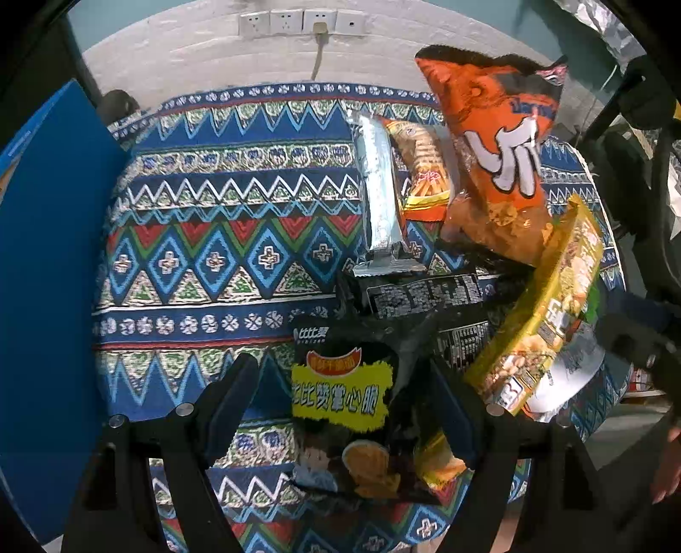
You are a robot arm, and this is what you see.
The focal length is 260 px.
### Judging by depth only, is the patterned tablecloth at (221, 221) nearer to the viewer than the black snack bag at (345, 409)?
no

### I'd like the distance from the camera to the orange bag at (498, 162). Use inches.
4.2 in

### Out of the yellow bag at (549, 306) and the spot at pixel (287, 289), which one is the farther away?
the spot at pixel (287, 289)

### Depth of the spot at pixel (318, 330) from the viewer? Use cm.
13.3 cm

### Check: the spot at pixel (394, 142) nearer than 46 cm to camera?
yes

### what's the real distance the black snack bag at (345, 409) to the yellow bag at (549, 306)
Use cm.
11.8 cm

